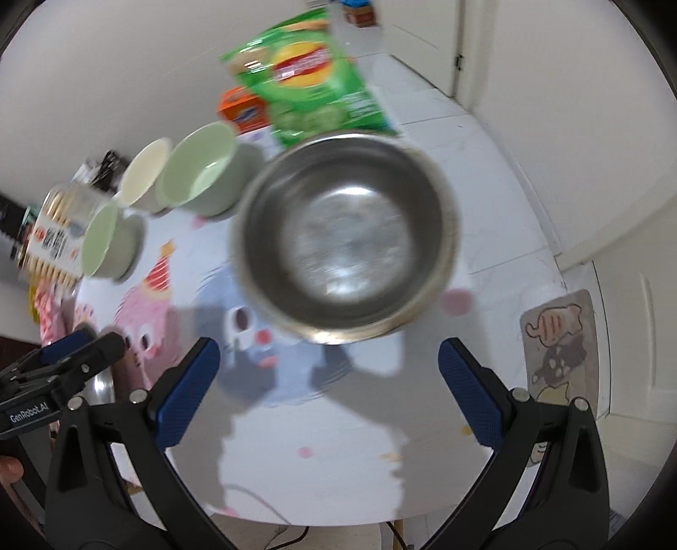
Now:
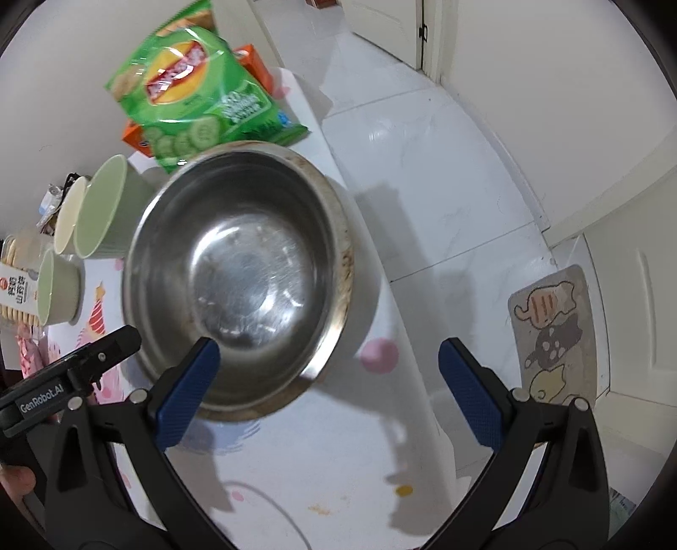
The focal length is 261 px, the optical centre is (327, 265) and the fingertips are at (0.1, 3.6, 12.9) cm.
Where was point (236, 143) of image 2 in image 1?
[363, 130]
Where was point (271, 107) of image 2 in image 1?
[380, 111]
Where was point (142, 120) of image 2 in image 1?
[266, 95]
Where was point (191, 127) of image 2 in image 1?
[317, 111]
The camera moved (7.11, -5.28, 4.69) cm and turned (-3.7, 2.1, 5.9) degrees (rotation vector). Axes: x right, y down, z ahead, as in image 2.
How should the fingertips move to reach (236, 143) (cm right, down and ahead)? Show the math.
Match in image 1: (363, 130)
Lens distortion: too large to triangulate
Estimated depth ≈ 15.3 cm
Right of the camera ≈ -6.1 cm
Down from the camera ≈ -8.2 cm
Offset = (right, down, depth) − fingertips = (-6.1, -8.2, 15.3) − (0.1, 3.6, 12.9) = (-6.2, -11.8, 2.4) cm
Between the fingers? no
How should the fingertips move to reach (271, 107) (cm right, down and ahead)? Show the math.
Match in image 1: (380, 111)
Lens distortion: too large to triangulate
Estimated depth ≈ 17.3 cm
Right of the camera ≈ -4.4 cm
Down from the camera ≈ -12.4 cm
Offset = (right, down, depth) − fingertips = (-4.4, -12.4, 17.3) − (0.1, 3.6, 12.9) = (-4.5, -16.0, 4.4) cm
Between the fingers? no
